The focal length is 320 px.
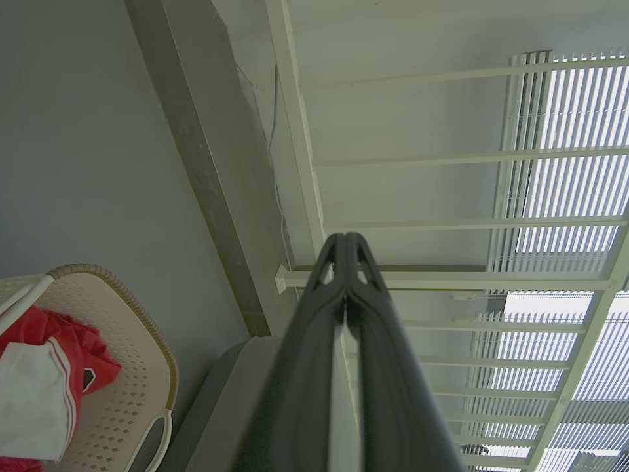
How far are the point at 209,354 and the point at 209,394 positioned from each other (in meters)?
0.135

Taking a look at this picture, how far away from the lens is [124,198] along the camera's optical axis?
0.581 metres

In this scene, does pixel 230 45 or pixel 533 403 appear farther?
pixel 533 403

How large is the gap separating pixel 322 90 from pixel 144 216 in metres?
0.461

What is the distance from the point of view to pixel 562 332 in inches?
38.84

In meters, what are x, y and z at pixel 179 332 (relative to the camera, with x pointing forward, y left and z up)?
(0.715, 0.292, -0.208)

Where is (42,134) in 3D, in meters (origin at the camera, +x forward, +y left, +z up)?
(0.445, 0.378, 0.142)

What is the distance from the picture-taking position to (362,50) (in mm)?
793

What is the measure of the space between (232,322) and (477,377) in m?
0.939

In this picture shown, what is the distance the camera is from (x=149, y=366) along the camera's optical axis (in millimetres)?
496

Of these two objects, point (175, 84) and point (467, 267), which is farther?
point (467, 267)

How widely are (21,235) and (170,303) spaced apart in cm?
31.6

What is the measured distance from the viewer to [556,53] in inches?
28.70

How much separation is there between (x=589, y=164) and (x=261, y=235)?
91.1 centimetres

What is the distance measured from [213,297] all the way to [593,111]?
107.6 centimetres

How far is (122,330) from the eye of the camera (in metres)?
0.462

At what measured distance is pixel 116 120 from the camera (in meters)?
0.563

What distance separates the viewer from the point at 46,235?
45.4 cm

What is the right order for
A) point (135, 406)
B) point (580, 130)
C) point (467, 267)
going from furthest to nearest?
point (467, 267), point (580, 130), point (135, 406)

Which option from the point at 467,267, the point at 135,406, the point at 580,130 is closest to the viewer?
the point at 135,406

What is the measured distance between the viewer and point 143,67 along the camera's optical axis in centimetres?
61.9

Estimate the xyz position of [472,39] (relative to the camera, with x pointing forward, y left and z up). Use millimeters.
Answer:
(740, -386, 483)
